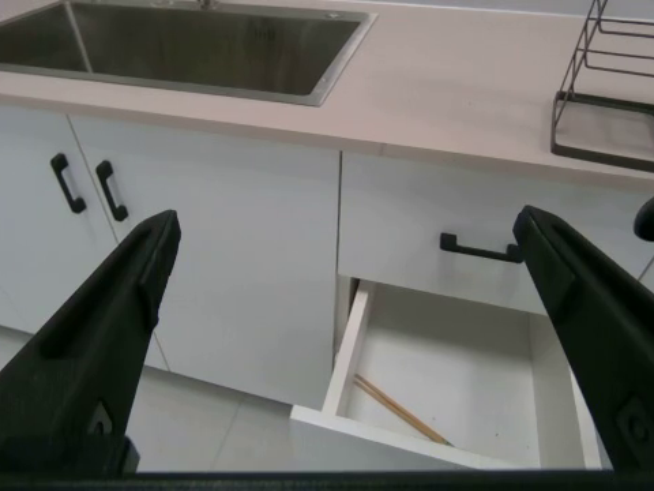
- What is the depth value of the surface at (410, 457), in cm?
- 48.6 centimeters from the camera.
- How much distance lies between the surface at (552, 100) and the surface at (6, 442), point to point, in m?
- roughly 0.659 meters
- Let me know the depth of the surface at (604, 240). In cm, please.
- I'd say 52.2 centimeters.
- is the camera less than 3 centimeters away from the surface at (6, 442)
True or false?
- false
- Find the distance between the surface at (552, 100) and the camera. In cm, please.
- 58.6 centimeters or so.
